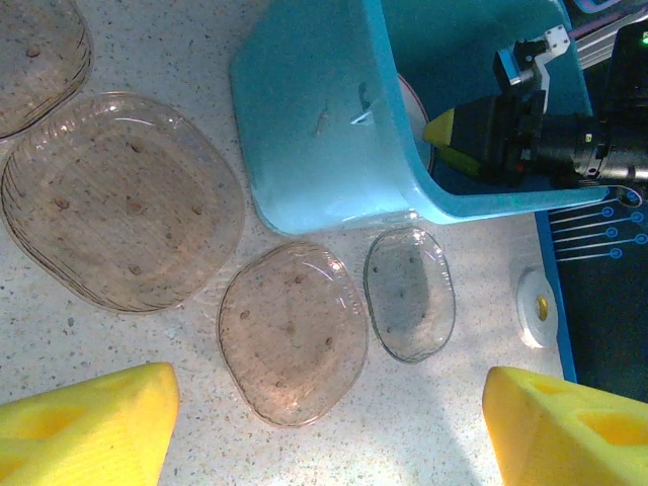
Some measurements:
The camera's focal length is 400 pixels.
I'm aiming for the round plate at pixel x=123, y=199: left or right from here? That's left.
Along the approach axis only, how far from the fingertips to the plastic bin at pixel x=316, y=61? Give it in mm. Still 203 millimeters.
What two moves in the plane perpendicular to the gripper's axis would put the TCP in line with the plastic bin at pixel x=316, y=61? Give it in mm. To line the gripper up with the plastic bin at pixel x=316, y=61 in its own frame, it should move 10 millimeters left and 62 millimeters up.
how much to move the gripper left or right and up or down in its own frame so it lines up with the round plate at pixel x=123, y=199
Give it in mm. Move the gripper 148 millimeters left and 27 millimeters down.
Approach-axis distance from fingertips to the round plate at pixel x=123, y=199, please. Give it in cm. Looks like 19.2 centimeters.
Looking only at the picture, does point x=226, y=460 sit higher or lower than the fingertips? Point x=226, y=460 is lower in the picture.
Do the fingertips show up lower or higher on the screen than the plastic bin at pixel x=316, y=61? In the image, the fingertips appear lower than the plastic bin at pixel x=316, y=61.
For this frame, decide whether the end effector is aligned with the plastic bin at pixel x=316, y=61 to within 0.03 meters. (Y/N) N
